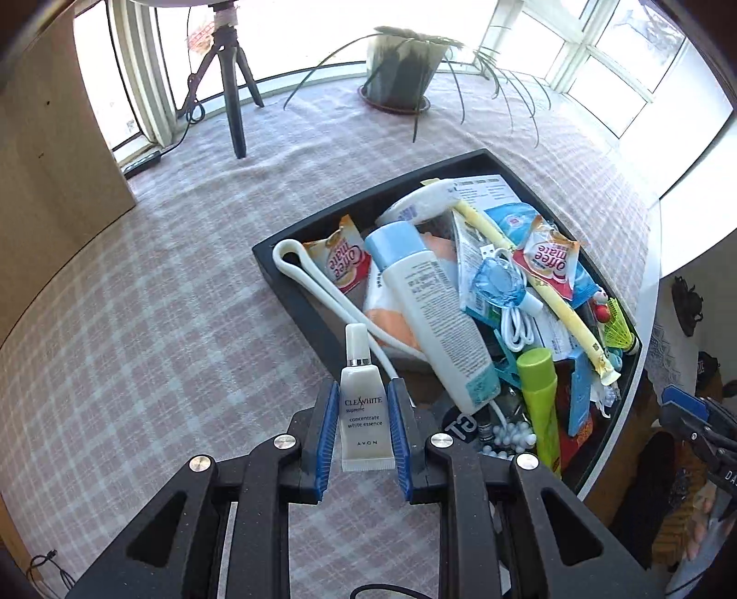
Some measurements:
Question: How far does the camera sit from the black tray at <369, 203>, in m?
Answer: 0.239

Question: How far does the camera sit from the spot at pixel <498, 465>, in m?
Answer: 0.067

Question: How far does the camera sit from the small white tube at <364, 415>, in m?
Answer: 0.105

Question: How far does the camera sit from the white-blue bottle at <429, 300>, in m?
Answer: 0.172

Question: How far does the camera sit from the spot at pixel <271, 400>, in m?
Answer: 0.204

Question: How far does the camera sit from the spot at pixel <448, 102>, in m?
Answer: 0.432

